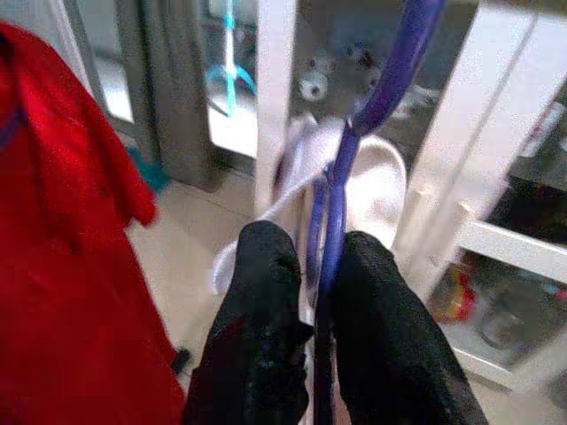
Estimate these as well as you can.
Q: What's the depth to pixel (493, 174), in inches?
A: About 18.9 in.
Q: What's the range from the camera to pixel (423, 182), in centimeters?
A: About 52.1 cm.
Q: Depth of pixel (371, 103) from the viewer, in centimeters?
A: About 6.9 cm.
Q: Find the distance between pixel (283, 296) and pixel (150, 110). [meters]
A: About 1.087 m.
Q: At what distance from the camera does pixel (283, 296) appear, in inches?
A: About 2.8 in.
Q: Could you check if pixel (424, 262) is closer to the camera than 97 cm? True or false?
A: True.
